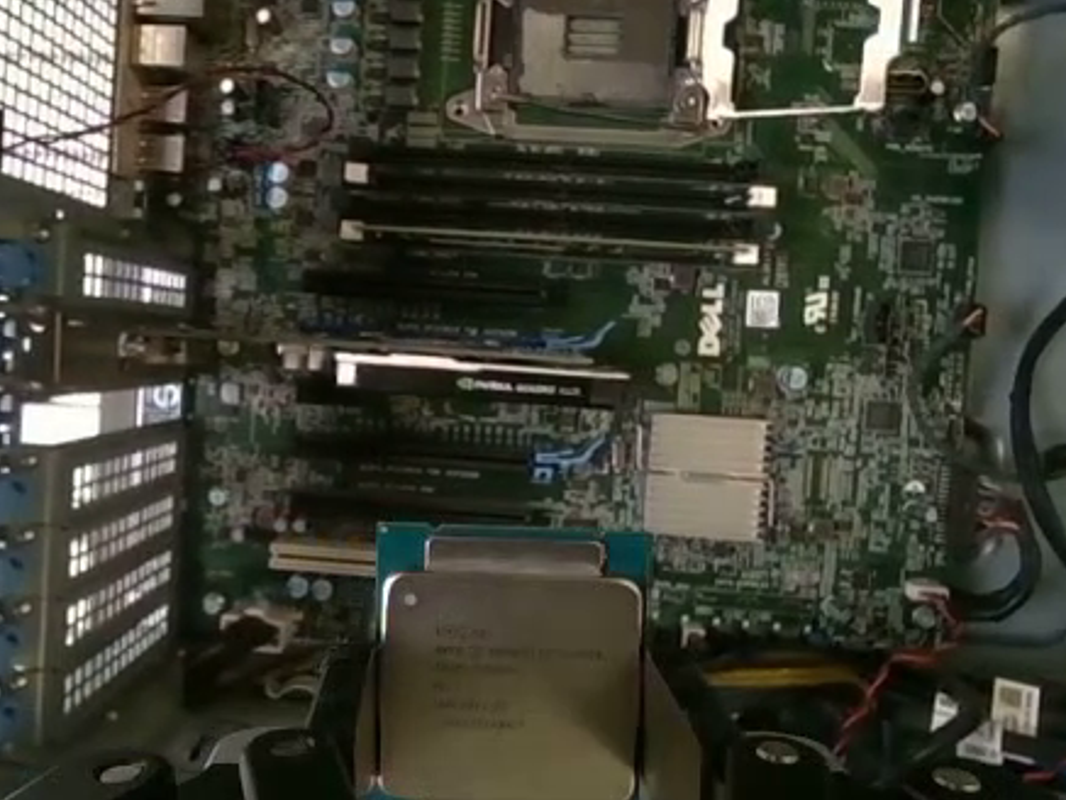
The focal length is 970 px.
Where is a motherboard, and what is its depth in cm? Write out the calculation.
Position in the image: (572, 193)
Edges: (161, 210), (978, 218)
Apparent size = √((978 − 161)² + (218 − 210)²) = 817 px
True size ≈ 30.0 cm
Depth = focal length × true size ÷ apparent size = 970 × 30.0 ÷ 817 = 35.6 cm
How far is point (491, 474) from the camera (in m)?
0.361
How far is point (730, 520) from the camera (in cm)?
35.0
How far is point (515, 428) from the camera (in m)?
0.360
